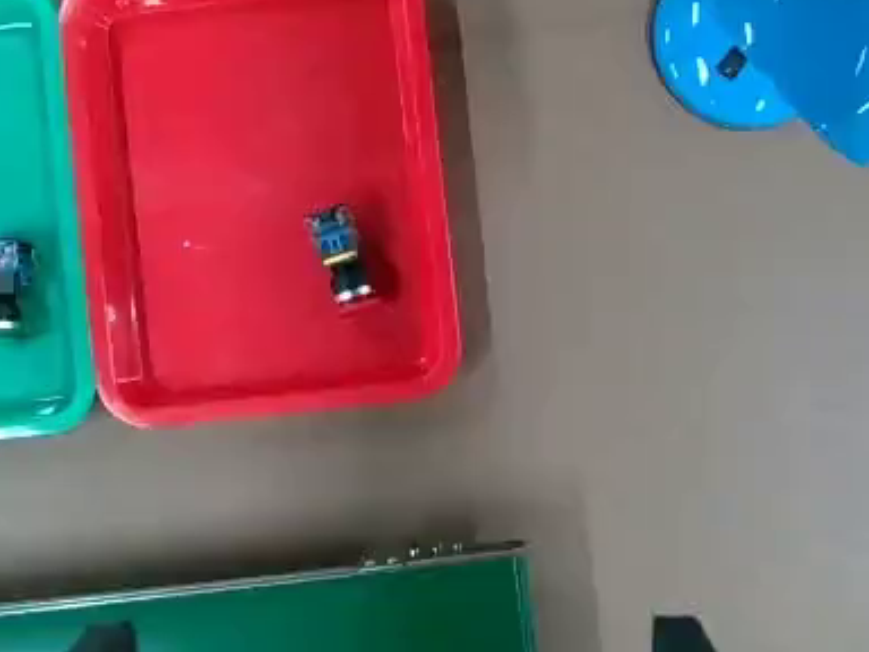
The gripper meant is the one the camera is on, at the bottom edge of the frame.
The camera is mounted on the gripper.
the blue lamp at (822, 23) lateral offset from jaws	15.4 cm to the right
the blue lamp at (822, 23) vert. offset from the gripper's centerline, wrist cam	14.7 cm up
lens-to-blue lamp at (822, 23) distance	34.2 cm
